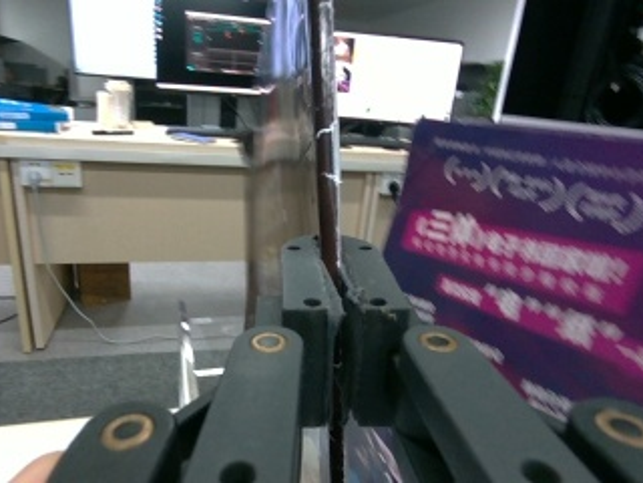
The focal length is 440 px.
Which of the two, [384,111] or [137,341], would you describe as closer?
[137,341]

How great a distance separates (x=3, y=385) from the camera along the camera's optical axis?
1.250m

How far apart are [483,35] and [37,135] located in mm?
4218

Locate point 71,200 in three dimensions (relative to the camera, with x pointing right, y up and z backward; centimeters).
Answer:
(-78.3, 12.9, -130.7)

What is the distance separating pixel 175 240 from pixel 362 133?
3.192 ft

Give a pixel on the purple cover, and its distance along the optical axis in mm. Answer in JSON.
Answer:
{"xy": [559, 272], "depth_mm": 189}

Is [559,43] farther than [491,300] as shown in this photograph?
Yes

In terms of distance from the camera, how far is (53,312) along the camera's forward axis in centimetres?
152.8

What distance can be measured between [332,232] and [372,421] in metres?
0.039

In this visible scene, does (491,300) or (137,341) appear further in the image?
(137,341)

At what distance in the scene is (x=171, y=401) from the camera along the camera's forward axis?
1291mm

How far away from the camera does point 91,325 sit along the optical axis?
1.616 m

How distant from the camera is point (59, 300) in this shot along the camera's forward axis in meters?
1.585

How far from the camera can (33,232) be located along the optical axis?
1307 mm

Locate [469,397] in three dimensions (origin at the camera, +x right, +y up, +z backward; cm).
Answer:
(2.0, -2.1, -6.0)

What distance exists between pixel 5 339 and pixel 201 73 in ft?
3.999

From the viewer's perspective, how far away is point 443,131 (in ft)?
0.844

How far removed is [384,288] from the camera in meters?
0.087
